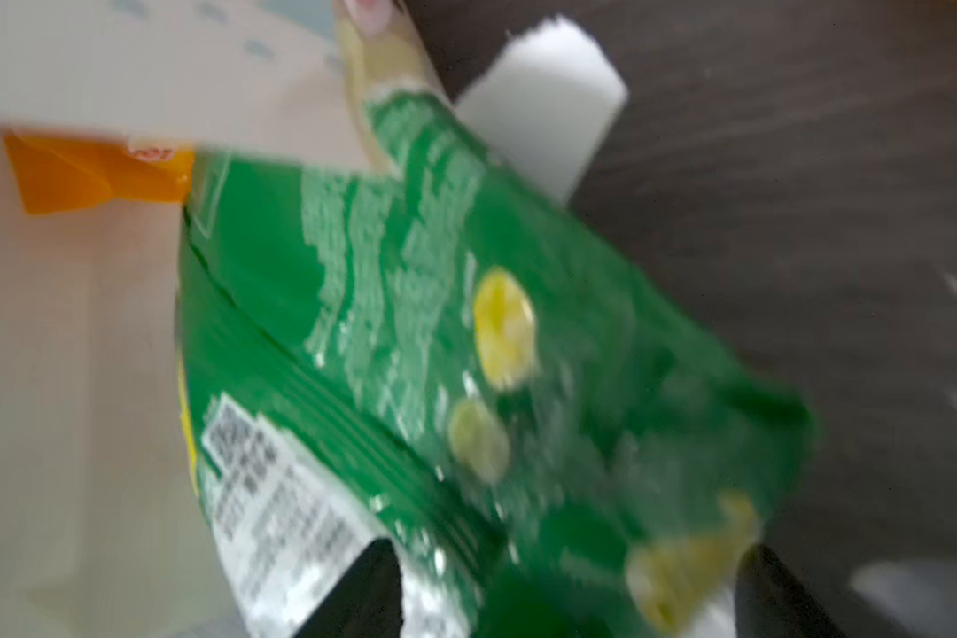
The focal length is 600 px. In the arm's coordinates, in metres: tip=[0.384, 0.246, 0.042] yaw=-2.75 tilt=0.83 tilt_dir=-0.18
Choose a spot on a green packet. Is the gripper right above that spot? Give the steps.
Green packet: pixel (405, 439)
Going straight down, the gripper lands at: (559, 572)
Gap right in the image ~ -0.019 m
Gap up in the image ~ 0.020 m
Image right, in the arm's axes = (cos(yaw), sin(yaw)) = (cos(-2.75), sin(-2.75)) = (-0.924, -0.382)
Image up, in the arm's axes = (-sin(yaw), cos(yaw)) = (0.382, -0.924)
Move = gap right * image right + gap up * image up = -0.019 * (-0.924, -0.382) + 0.020 * (0.382, -0.924) = (0.025, -0.011) m
New position = tip + move = (0.384, 0.246) + (0.025, -0.011) = (0.409, 0.235) m
Length of the move = sqrt(0.025**2 + (-0.011)**2) = 0.027 m
Lined up (within 0.02 m)? 0.027 >= 0.02, so no
